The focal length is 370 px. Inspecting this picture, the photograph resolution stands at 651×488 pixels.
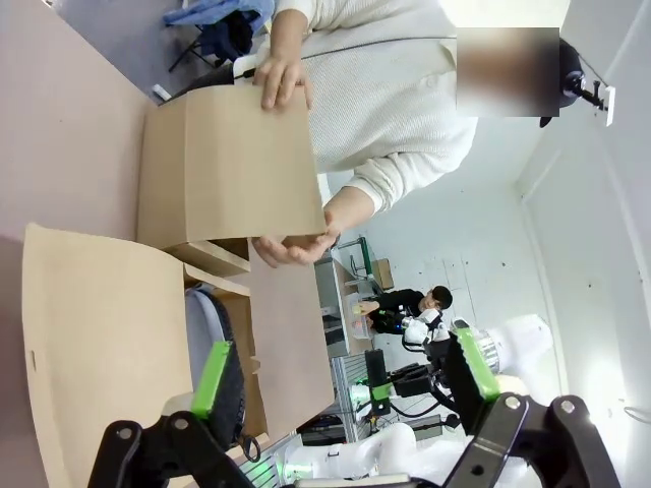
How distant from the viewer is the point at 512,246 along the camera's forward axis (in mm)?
3590

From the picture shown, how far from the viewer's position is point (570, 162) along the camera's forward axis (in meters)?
2.656

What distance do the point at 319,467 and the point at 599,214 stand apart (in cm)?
273.5

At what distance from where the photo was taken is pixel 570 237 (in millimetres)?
2840

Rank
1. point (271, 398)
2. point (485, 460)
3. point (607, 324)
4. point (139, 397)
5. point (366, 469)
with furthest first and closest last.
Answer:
point (607, 324) → point (366, 469) → point (271, 398) → point (139, 397) → point (485, 460)

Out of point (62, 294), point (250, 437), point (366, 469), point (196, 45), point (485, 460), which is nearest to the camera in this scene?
point (485, 460)

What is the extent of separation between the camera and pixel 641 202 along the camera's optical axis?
180.7cm

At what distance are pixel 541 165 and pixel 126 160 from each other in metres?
3.725

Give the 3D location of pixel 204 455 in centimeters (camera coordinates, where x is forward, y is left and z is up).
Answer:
(7.9, 3.0, -5.2)

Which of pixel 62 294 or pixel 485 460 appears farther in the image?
pixel 62 294

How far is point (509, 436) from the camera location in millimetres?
78

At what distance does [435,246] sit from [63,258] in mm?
3786

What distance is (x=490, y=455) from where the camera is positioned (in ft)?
0.239

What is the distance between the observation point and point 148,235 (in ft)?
1.457

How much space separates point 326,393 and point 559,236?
9.805 ft

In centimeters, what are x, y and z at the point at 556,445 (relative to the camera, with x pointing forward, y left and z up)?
(7.9, -6.5, -5.5)

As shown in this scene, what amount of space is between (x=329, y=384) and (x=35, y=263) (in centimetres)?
104.6

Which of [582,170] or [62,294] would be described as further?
[582,170]

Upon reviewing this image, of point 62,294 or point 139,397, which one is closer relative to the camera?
point 62,294

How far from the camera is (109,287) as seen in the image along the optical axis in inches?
11.51

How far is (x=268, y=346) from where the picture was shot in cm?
79.3

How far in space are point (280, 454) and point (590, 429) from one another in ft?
3.538

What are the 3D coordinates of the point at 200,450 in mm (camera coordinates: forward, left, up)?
(81, 32, -51)
